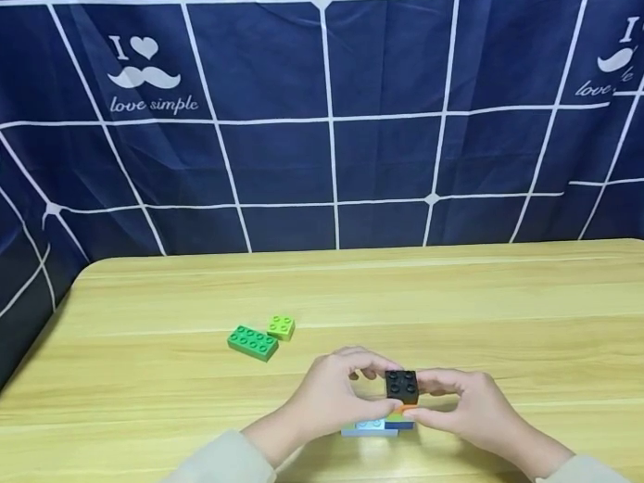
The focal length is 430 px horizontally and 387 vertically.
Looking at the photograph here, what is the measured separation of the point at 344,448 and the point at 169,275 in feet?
1.358

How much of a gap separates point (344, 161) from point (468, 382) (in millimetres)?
371

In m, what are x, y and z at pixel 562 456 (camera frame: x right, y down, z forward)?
(0.217, 0.216, 0.380)

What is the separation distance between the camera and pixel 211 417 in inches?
20.42

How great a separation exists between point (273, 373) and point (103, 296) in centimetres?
32.0

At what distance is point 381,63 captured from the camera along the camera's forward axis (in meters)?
0.532

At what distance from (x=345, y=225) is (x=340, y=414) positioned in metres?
0.392

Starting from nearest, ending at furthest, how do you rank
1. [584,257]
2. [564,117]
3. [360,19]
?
[360,19] < [564,117] < [584,257]

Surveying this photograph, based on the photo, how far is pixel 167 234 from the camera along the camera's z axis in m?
0.742

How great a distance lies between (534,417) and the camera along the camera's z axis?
19.26 inches

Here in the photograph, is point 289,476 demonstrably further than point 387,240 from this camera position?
No

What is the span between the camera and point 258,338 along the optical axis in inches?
23.35

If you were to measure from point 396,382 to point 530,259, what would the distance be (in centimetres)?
43.3

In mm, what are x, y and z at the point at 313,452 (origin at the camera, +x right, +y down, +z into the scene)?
(-10, 261, 481)

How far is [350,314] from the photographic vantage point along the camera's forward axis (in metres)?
0.635

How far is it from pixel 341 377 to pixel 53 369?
415 mm

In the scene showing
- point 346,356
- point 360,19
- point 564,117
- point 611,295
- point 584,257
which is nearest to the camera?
point 346,356

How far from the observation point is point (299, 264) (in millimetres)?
729

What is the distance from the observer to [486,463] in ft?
1.493

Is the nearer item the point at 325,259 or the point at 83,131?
the point at 83,131

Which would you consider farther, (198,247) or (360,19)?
(198,247)

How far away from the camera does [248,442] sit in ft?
1.219

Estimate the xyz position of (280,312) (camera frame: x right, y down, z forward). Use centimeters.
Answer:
(-6.2, 11.6, 64.3)
